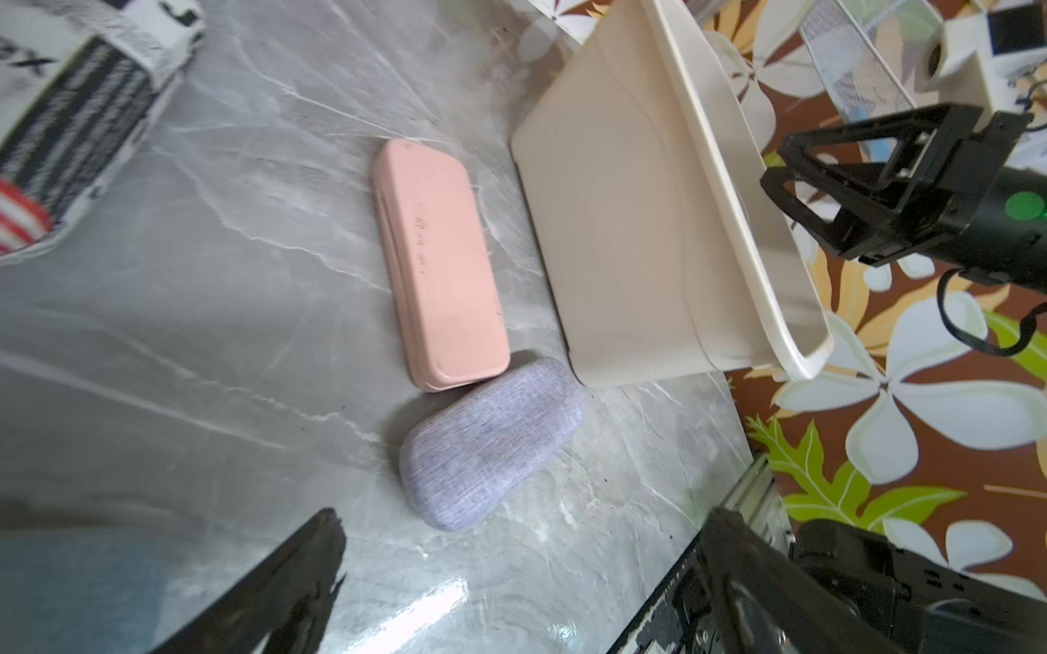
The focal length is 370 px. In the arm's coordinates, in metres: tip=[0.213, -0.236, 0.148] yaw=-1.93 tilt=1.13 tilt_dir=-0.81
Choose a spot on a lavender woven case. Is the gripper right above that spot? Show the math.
Lavender woven case: pixel (492, 439)
Going straight down, the gripper lands at: (336, 529)
Gap right in the picture: about 0.072 m
Gap up in the picture: about 0.046 m
Picture right, in the arm's axes = (cos(yaw), sin(yaw)) = (cos(-1.93), sin(-1.93)) = (-0.352, -0.936)
Picture up, in the arm's axes = (-sin(yaw), cos(yaw)) = (0.936, -0.352)
Move = gap right * picture right + gap up * picture up = 0.072 * (-0.352, -0.936) + 0.046 * (0.936, -0.352) = (0.018, -0.084) m
Target = tip + move = (0.213, -0.236) + (0.018, -0.084) = (0.231, -0.320) m
Distance to move = sqrt(0.018^2 + (-0.084)^2) = 0.086 m
Lined up (within 0.02 m)? 0.086 >= 0.02, so no
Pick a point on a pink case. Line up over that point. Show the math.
Pink case: pixel (449, 307)
Going straight down, the gripper lands at: (336, 529)
Gap right in the picture: about 0.031 m
Gap up in the picture: about 0.119 m
Picture right, in the arm's axes = (cos(yaw), sin(yaw)) = (cos(-1.93), sin(-1.93)) = (-0.352, -0.936)
Picture up, in the arm's axes = (-sin(yaw), cos(yaw)) = (0.936, -0.352)
Move = gap right * picture right + gap up * picture up = 0.031 * (-0.352, -0.936) + 0.119 * (0.936, -0.352) = (0.100, -0.071) m
Target = tip + move = (0.213, -0.236) + (0.100, -0.071) = (0.313, -0.307) m
Distance to move = sqrt(0.100^2 + (-0.071)^2) = 0.123 m
Lined up to begin with (within 0.02 m)? 0.123 >= 0.02, so no
